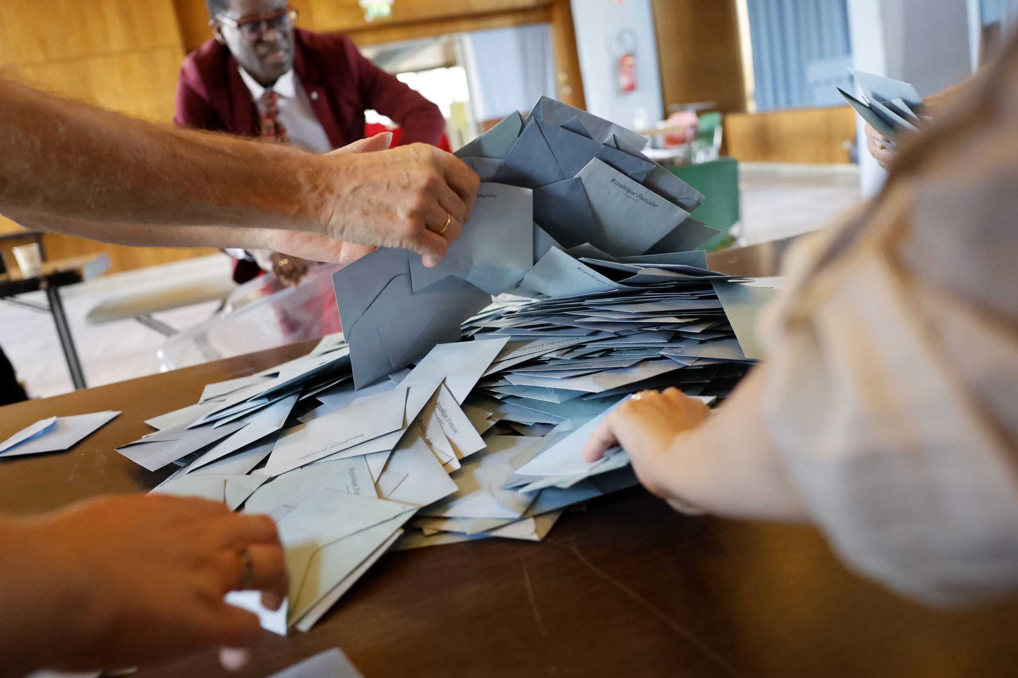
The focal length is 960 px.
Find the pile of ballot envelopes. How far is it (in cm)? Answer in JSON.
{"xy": [475, 363], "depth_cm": 75.8}
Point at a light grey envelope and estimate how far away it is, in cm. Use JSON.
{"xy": [397, 312], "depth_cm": 78.8}
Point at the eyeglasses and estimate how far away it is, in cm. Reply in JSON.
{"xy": [261, 22], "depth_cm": 161.5}
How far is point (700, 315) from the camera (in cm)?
73.2
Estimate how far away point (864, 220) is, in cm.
44.0
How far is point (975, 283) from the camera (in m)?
0.430
